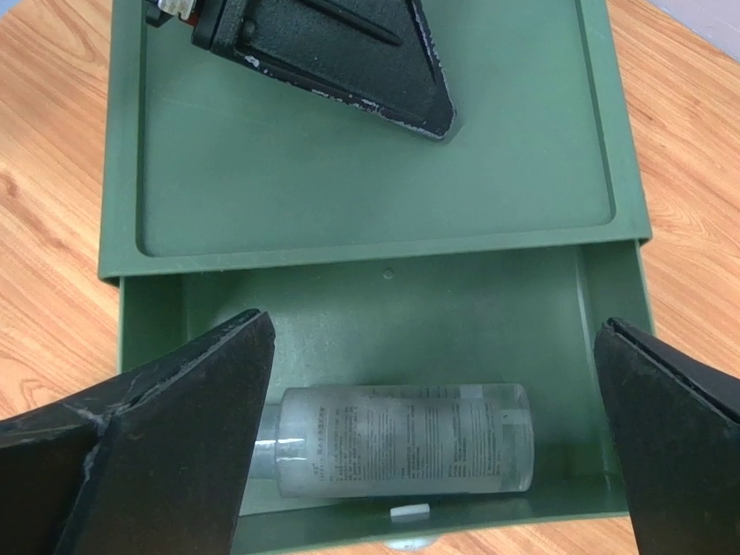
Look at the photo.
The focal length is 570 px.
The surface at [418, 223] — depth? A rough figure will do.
0.20m
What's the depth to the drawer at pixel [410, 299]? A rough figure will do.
0.26m
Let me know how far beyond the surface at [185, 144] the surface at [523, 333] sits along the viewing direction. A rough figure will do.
0.05m
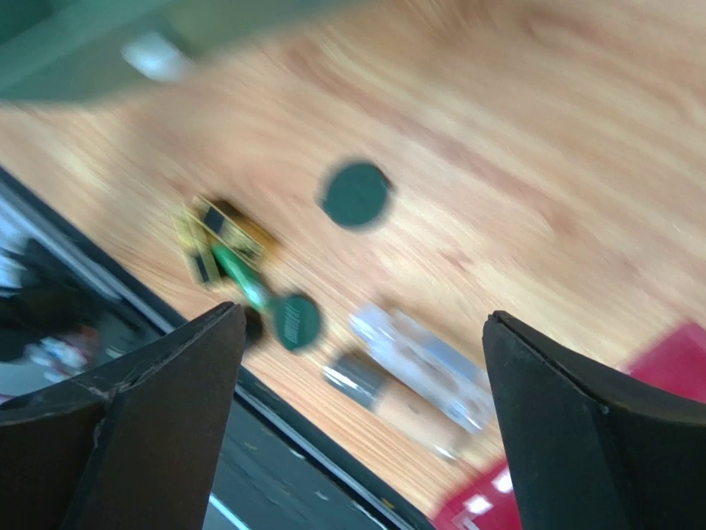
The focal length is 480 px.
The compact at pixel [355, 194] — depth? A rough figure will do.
0.36m
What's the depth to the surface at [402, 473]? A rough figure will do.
0.40m
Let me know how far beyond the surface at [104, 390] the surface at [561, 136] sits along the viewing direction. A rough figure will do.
0.21m
